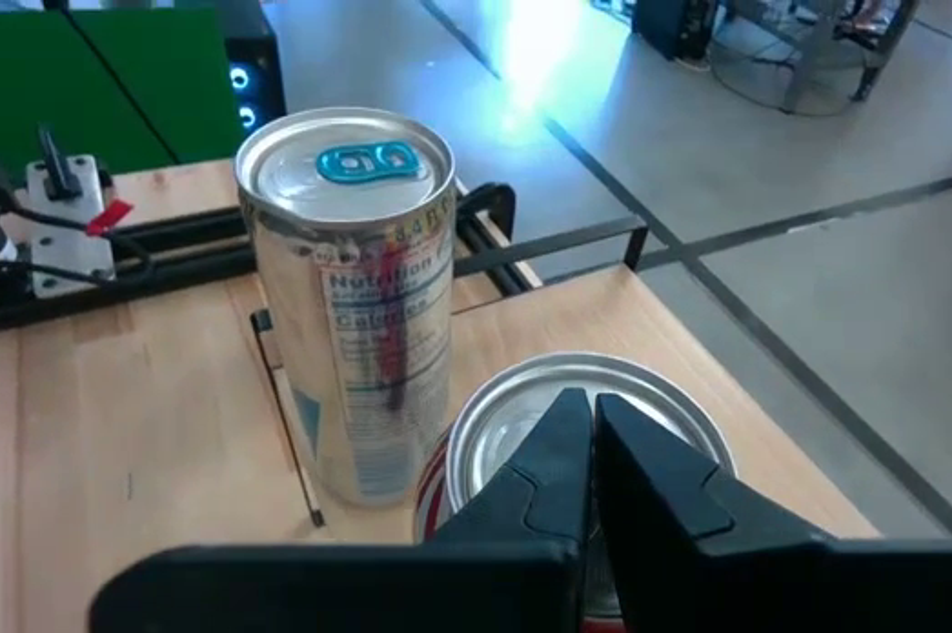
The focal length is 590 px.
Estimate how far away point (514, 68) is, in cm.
293.4
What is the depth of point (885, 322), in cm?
189.4
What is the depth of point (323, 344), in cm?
15.8
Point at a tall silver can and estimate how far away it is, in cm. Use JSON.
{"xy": [344, 166], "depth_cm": 14.7}
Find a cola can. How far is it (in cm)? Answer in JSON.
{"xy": [510, 401], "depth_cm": 12.1}
